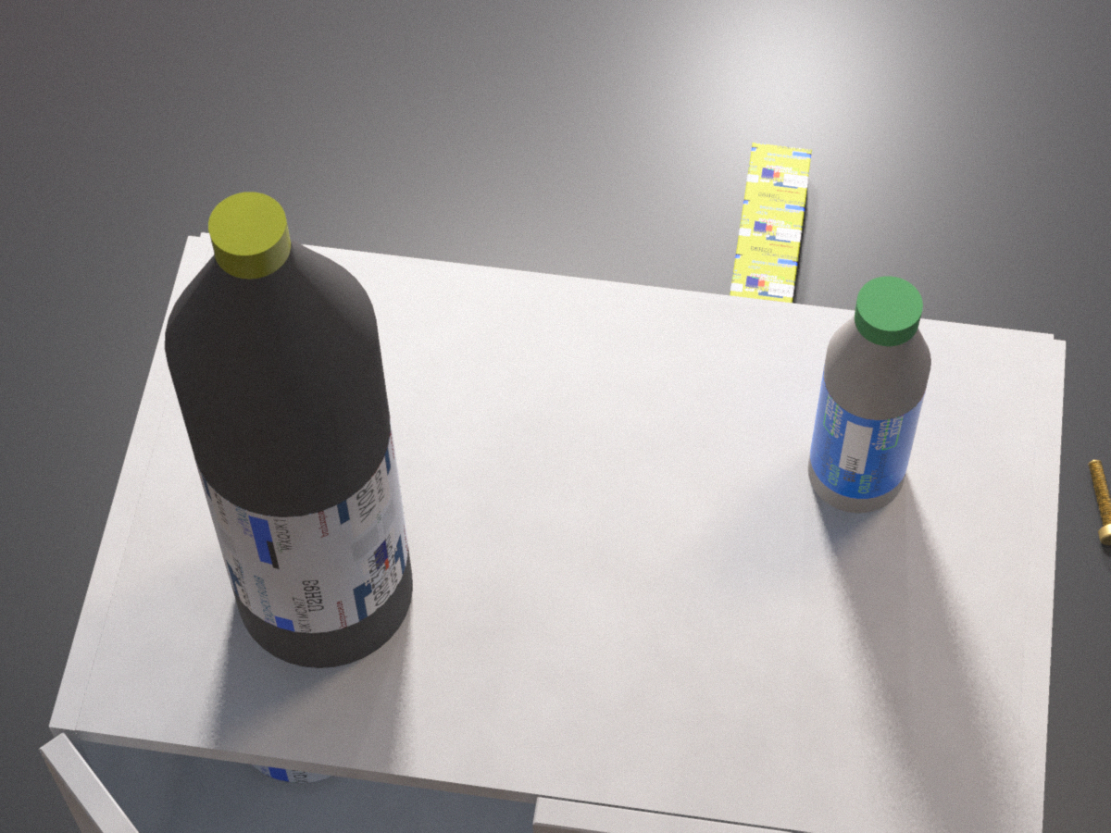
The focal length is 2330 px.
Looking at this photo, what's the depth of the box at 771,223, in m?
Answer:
1.81 meters
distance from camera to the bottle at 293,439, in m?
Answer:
0.95 meters
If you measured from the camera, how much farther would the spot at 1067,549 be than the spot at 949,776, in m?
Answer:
0.59 meters
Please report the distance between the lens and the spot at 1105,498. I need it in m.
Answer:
1.71 meters
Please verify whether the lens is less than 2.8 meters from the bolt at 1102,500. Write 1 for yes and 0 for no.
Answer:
1
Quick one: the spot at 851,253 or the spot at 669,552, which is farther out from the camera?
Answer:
the spot at 851,253
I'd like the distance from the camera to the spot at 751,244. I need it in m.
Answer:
1.80 meters
